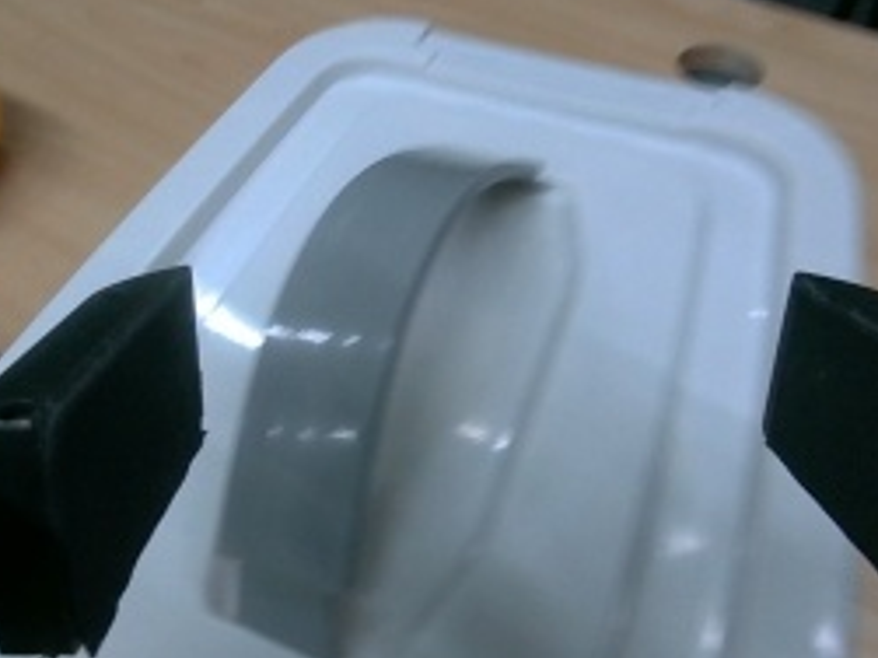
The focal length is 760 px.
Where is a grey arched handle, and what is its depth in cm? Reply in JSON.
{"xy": [292, 526], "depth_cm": 11.7}
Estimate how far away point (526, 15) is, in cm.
49.0
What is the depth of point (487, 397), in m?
0.15
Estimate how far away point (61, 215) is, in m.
0.38
